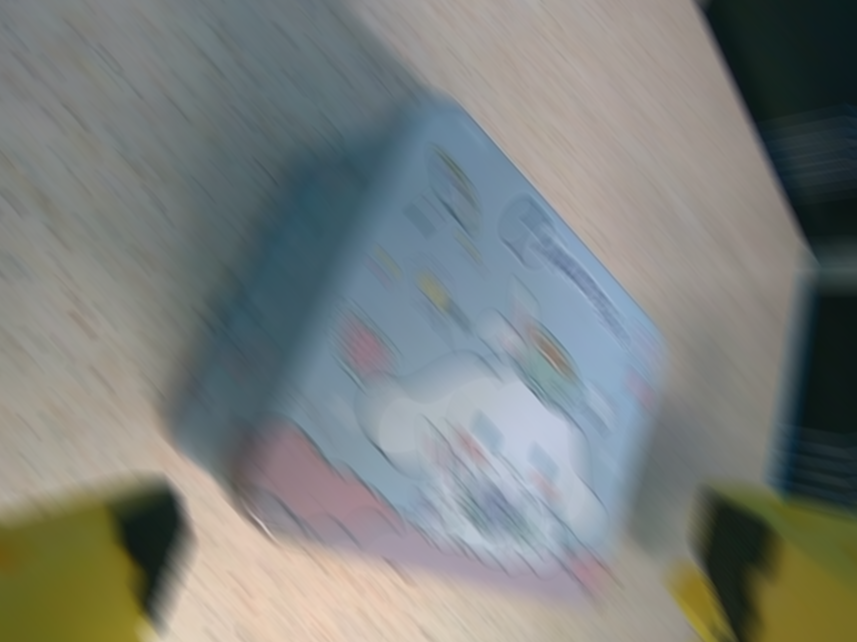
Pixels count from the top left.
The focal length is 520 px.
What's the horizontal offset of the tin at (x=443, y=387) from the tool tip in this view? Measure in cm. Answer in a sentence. The TCP must translate sideways to align with the tin at (x=443, y=387), by 0.2 centimetres to the right.
